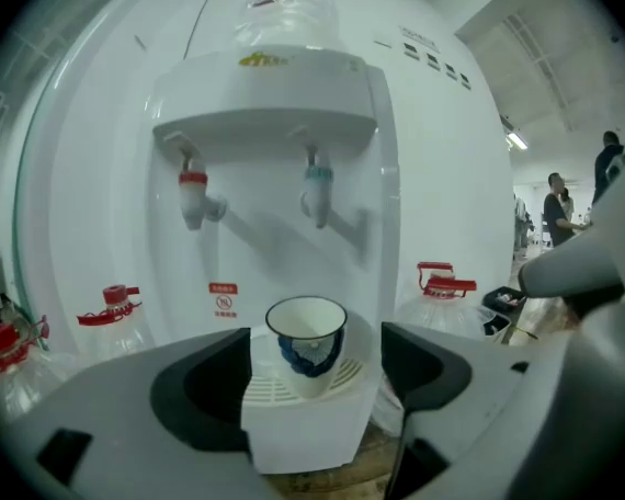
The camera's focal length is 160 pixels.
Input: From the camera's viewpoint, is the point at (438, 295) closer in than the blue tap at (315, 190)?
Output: No.
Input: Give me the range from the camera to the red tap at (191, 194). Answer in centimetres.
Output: 11.6 centimetres.
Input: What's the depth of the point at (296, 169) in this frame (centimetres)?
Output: 15.7 centimetres.
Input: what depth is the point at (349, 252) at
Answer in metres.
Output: 0.186 metres.
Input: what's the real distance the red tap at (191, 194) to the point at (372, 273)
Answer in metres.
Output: 0.196 metres.
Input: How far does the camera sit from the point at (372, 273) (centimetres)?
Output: 18.3 centimetres.
